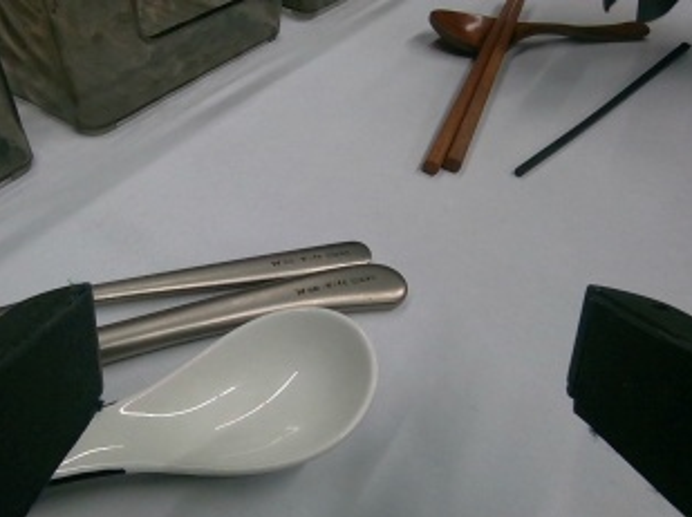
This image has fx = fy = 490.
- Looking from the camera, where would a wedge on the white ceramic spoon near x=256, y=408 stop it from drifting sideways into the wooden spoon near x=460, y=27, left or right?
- right
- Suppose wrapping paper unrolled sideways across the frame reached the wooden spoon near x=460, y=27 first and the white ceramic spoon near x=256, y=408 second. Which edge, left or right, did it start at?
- right
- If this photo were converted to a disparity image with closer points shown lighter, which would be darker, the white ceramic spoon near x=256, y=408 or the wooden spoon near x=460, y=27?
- the wooden spoon
